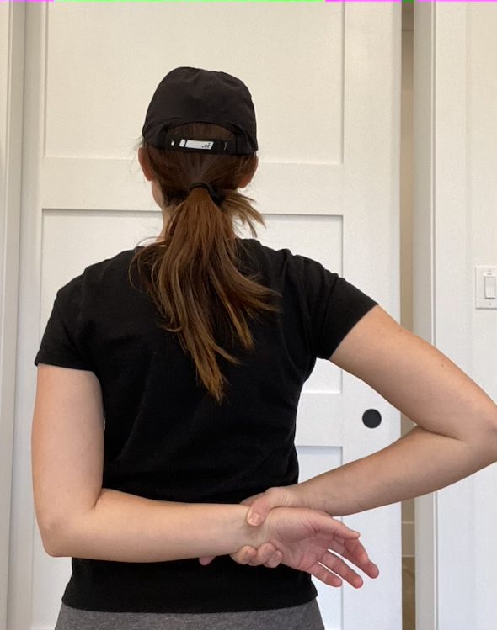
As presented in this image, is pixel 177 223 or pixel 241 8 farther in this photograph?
pixel 241 8

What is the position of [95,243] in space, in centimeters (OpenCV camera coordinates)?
(-43, -20, 167)

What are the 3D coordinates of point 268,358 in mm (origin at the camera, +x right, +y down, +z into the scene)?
(22, 48, 658)

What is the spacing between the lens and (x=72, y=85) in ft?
5.52

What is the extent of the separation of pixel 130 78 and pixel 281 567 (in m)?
1.44

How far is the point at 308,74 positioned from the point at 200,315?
1.27m

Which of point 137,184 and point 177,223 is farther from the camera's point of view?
point 137,184

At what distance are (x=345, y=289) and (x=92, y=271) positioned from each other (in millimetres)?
292

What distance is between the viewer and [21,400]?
163cm

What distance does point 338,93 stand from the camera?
170 cm

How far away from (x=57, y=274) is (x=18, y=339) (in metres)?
0.21

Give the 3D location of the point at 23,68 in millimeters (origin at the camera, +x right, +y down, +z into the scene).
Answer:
(-634, -694, 1675)

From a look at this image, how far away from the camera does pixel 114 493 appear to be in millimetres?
656

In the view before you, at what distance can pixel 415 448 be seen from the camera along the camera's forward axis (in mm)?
678

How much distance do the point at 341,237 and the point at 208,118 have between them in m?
1.04

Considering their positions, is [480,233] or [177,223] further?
[480,233]

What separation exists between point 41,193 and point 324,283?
4.04 feet

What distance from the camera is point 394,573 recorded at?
1612 millimetres

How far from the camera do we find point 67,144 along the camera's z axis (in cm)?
168

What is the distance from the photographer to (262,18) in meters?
1.70

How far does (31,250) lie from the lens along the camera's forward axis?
5.46 feet
